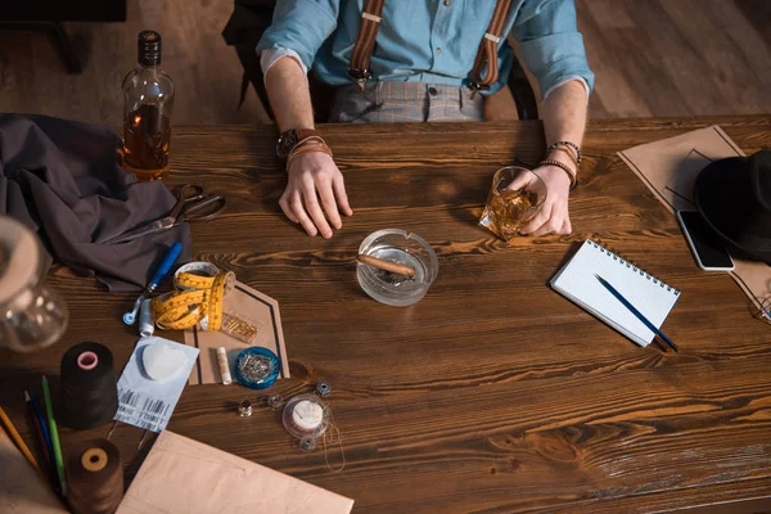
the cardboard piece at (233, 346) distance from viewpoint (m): 1.9
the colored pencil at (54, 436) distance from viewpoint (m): 1.7
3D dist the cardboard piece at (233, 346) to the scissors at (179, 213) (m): 0.3
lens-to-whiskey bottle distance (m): 2.1
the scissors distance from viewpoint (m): 2.0
